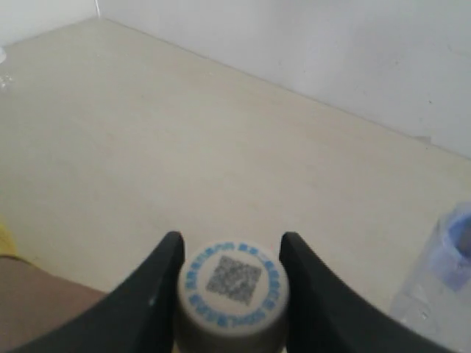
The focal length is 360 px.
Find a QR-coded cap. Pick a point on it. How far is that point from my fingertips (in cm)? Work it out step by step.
Where the fingertips would meet: pixel (232, 258), depth ~ 12.0 cm
QR-coded cap: pixel (233, 283), depth ~ 9.2 cm
Forward = object depth - fingertip depth = 9.2 - 12.0 = -2.8 cm
Right of the fingertips ~ 0.0 cm
Down from the fingertips ~ -0.1 cm
Total distance = sqrt(forward**2 + right**2 + down**2) = sqrt((-2.8)**2 + 0.0**2 + (-0.1)**2) = 2.8 cm
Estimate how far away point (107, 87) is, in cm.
68.9
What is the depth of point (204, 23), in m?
0.72
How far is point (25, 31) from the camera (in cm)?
82.7
